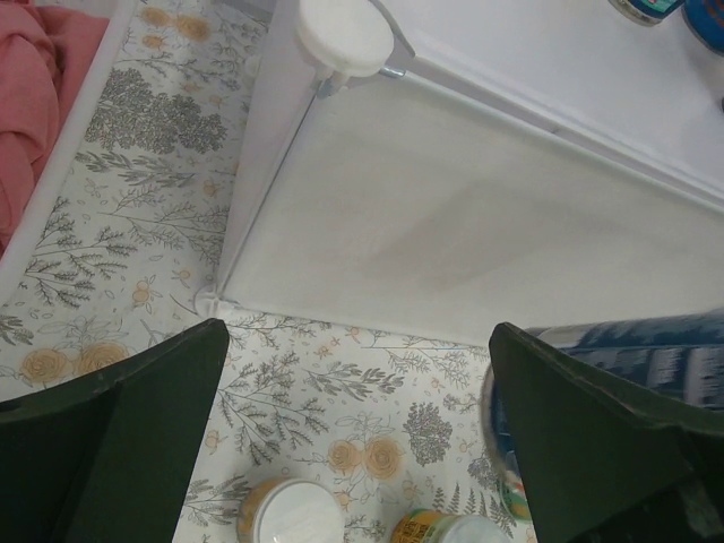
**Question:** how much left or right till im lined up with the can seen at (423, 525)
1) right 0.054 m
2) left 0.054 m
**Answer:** 1

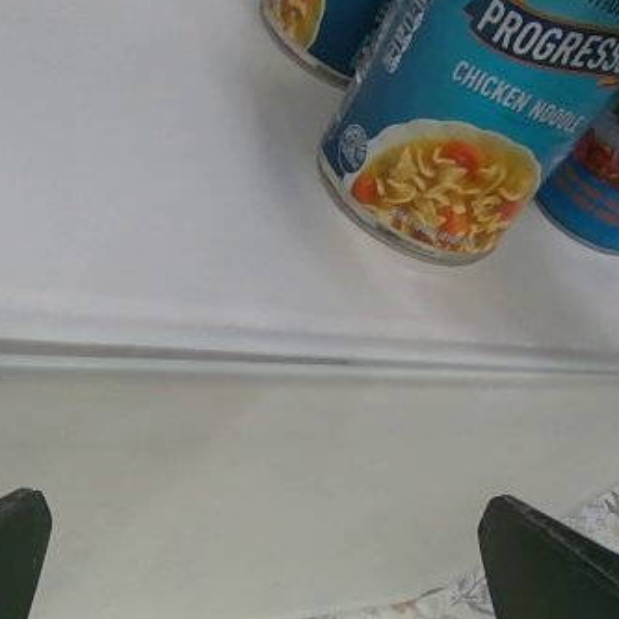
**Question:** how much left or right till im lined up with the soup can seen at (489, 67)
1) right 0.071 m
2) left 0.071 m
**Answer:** 1

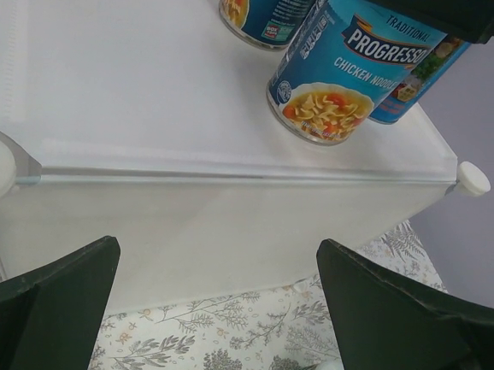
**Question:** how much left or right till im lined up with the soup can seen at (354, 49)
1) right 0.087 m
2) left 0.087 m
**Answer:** 1

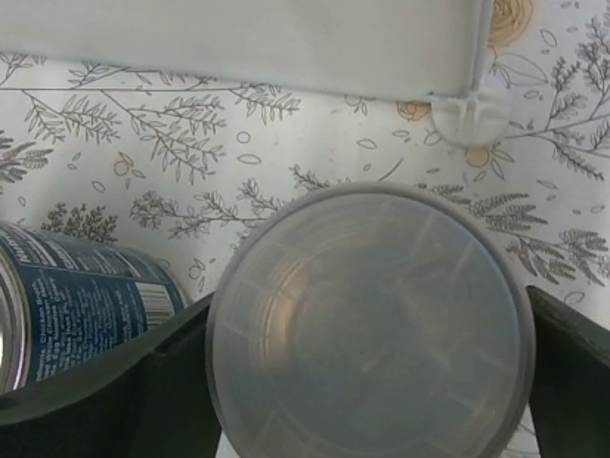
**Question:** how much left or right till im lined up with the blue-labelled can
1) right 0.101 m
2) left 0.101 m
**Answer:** 2

